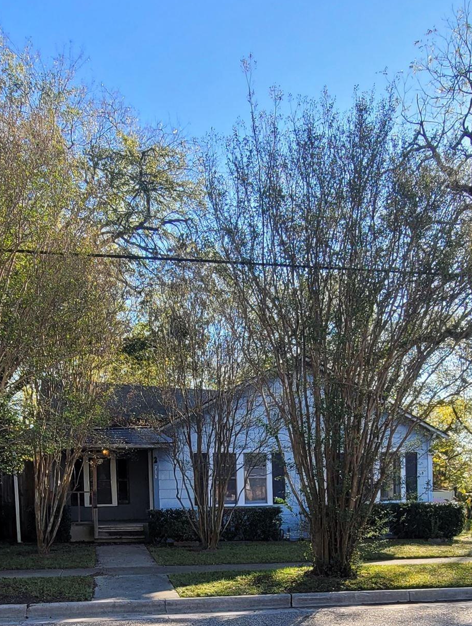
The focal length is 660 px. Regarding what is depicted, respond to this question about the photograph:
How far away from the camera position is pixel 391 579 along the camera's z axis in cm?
1035

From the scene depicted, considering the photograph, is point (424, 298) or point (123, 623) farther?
point (424, 298)

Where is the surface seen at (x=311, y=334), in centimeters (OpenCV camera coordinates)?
(113, 31, 986)

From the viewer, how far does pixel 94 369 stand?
13691 mm

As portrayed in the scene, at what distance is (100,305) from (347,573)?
19.5ft

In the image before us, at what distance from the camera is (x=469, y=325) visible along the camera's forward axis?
33.5 ft

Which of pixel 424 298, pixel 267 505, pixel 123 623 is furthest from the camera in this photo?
pixel 267 505

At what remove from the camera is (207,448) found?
1497cm

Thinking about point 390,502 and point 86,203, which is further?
point 390,502

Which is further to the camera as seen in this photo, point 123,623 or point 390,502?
point 390,502

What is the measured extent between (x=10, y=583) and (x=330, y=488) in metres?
5.08

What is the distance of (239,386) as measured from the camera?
14.3 meters

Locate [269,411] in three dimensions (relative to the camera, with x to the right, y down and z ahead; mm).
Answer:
(597, 1765, 11883)

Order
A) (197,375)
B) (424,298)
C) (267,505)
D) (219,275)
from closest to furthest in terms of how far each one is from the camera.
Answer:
1. (424,298)
2. (219,275)
3. (197,375)
4. (267,505)

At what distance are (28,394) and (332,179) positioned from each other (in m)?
7.31

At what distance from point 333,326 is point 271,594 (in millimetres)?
3932

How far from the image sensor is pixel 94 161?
16.6 metres

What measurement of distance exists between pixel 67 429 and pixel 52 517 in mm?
2730

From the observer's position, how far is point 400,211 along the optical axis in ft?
31.7

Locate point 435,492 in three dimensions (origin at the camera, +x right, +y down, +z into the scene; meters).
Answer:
(6.96, 6.26, 23.12)

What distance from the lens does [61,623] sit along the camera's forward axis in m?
8.26

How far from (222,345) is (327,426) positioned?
15.3 ft

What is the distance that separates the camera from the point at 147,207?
19107mm
